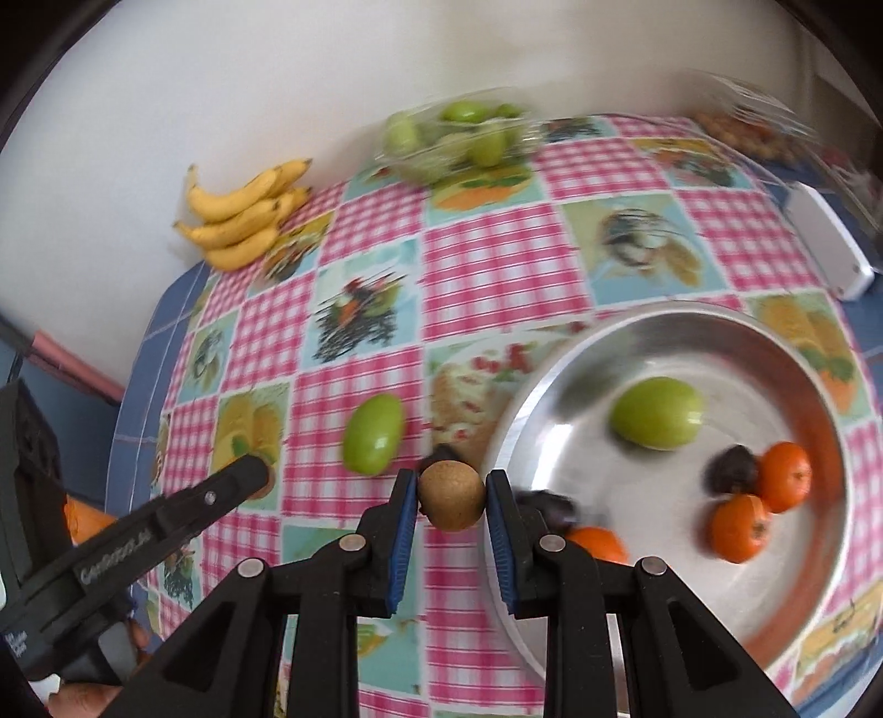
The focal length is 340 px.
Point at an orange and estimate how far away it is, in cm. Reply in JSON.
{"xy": [599, 542], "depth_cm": 13.8}
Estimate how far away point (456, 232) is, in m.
0.284
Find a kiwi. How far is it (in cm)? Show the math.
Position in the image: (448, 487)
Endpoints: (451, 460), (451, 531)
Size in pixels = 531 - 460 = 71 px
True size ≈ 2.6 cm
Distance from the camera = focal length × true size / size in pixels = 340 × 2.6 / 71 = 12.5 cm
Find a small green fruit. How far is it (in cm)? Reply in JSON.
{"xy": [657, 412], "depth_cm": 14.7}
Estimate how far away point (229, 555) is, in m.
0.235
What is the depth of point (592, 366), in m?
0.180
